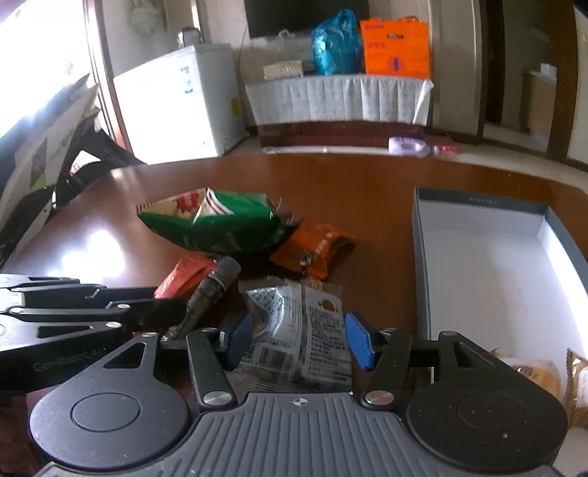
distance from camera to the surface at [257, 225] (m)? Approx. 0.19 metres
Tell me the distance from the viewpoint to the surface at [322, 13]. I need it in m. Approx. 1.40 metres
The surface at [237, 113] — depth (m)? Approx. 1.98 metres
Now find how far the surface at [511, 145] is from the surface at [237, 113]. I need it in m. Approx. 2.42 metres
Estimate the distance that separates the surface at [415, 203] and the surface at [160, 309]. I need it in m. Approx. 0.23 metres
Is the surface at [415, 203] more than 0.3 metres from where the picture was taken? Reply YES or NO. NO
